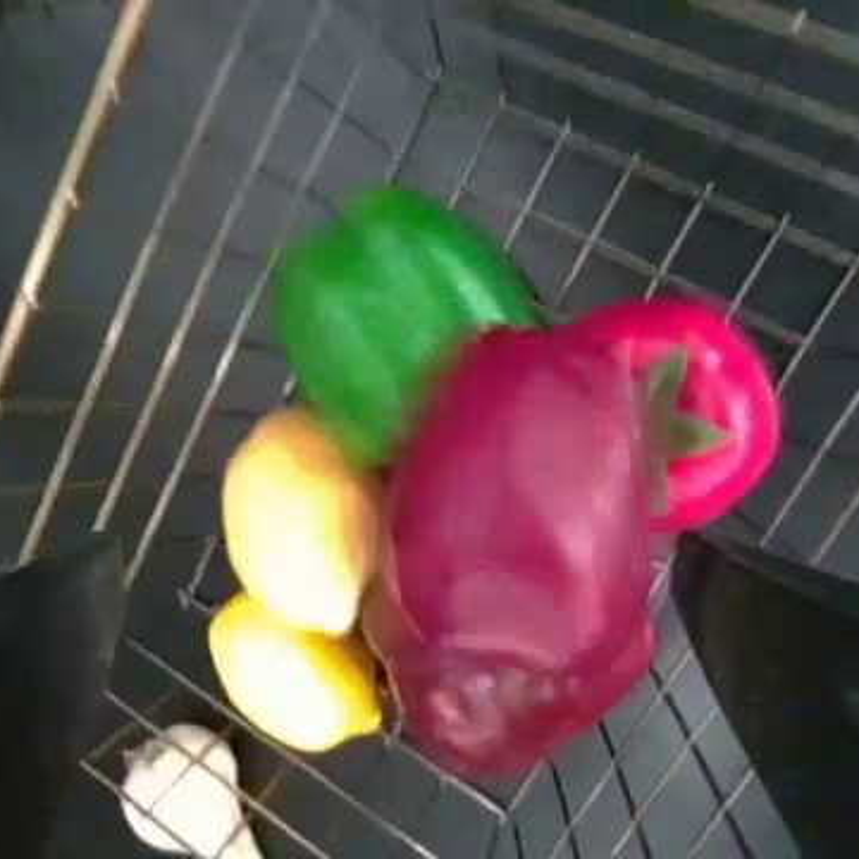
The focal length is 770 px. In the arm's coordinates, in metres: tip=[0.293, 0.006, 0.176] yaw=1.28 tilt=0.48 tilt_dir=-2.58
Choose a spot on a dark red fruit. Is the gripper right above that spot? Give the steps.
Dark red fruit: pixel (516, 561)
Spot straight below the gripper: (499, 498)
Error right in the picture: about 0.003 m
Error up in the picture: about -0.016 m
Picture right, in the arm's axes = (cos(yaw), sin(yaw)) = (cos(1.28), sin(1.28)) = (0.287, 0.958)
Picture up, in the arm's axes = (-sin(yaw), cos(yaw)) = (-0.958, 0.287)
Move = error right * picture right + error up * picture up = 0.003 * (0.287, 0.958) + (-0.016) * (-0.958, 0.287) = (0.016, -0.002) m
Goal = tip + move = (0.293, 0.006) + (0.016, -0.002) = (0.309, 0.004) m
Distance to move = sqrt(0.016^2 + (-0.002)^2) = 0.016 m
Lined up (within 0.02 m)? 0.016 < 0.02, so yes
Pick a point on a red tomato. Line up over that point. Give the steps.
Red tomato: pixel (719, 406)
Spot straight below the gripper: (499, 498)
Error right in the picture: about 0.047 m
Error up in the picture: about 0.019 m
Picture right, in the arm's axes = (cos(yaw), sin(yaw)) = (cos(1.28), sin(1.28)) = (0.287, 0.958)
Picture up, in the arm's axes = (-sin(yaw), cos(yaw)) = (-0.958, 0.287)
Move = error right * picture right + error up * picture up = 0.047 * (0.287, 0.958) + 0.019 * (-0.958, 0.287) = (-0.005, 0.050) m
Goal = tip + move = (0.293, 0.006) + (-0.005, 0.050) = (0.288, 0.056) m
Distance to move = sqrt((-0.005)^2 + 0.050^2) = 0.050 m
Lined up before moving (within 0.02 m)? 0.050 >= 0.02, so no
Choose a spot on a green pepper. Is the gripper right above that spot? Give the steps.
Green pepper: pixel (385, 297)
Spot straight below the gripper: (499, 498)
Error right in the picture: about -0.039 m
Error up in the picture: about 0.051 m
Picture right, in the arm's axes = (cos(yaw), sin(yaw)) = (cos(1.28), sin(1.28)) = (0.287, 0.958)
Picture up, in the arm's axes = (-sin(yaw), cos(yaw)) = (-0.958, 0.287)
Move = error right * picture right + error up * picture up = -0.039 * (0.287, 0.958) + 0.051 * (-0.958, 0.287) = (-0.060, -0.023) m
Goal = tip + move = (0.293, 0.006) + (-0.060, -0.023) = (0.233, -0.017) m
Distance to move = sqrt((-0.060)^2 + (-0.023)^2) = 0.064 m
Lined up (within 0.02 m)? 0.064 >= 0.02, so no
